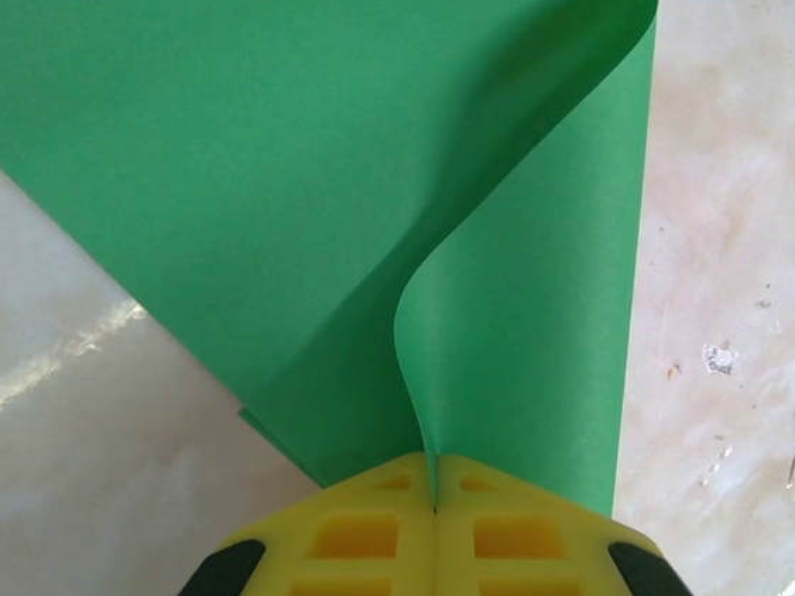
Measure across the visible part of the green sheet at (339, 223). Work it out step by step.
Real size: about 9.4 cm
Edge pixels: (60, 223), (637, 223)
Apparent size = 637 - 60 = 577 px
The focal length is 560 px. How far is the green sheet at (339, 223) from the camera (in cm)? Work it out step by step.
Distance from the camera = focal length * real size / apparent size = 560 * 9.4 / 577 = 9.1 cm
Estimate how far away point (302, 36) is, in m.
0.084
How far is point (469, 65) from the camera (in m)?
0.094
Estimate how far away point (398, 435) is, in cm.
9.5
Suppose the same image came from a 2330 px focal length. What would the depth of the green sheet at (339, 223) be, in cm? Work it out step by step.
Distance from the camera = focal length * real size / apparent size = 2330 * 9.4 / 577 = 38.0 cm
